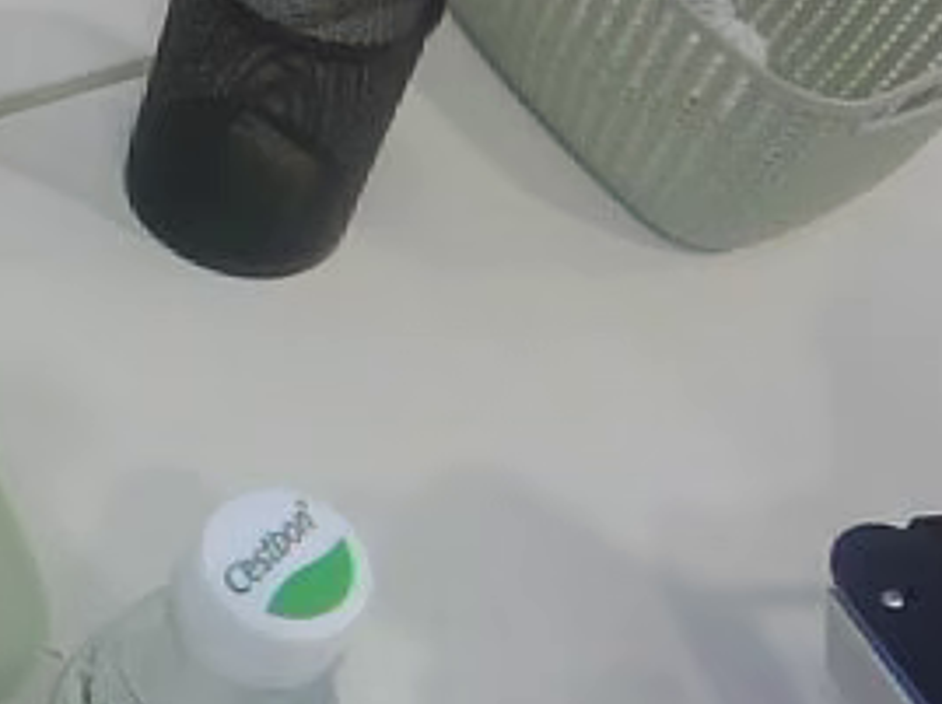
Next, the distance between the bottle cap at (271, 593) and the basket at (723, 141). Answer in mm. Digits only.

380

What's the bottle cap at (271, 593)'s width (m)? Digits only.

0.029

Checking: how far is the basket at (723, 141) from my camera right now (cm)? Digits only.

61.3

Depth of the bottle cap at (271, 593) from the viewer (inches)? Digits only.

11.2

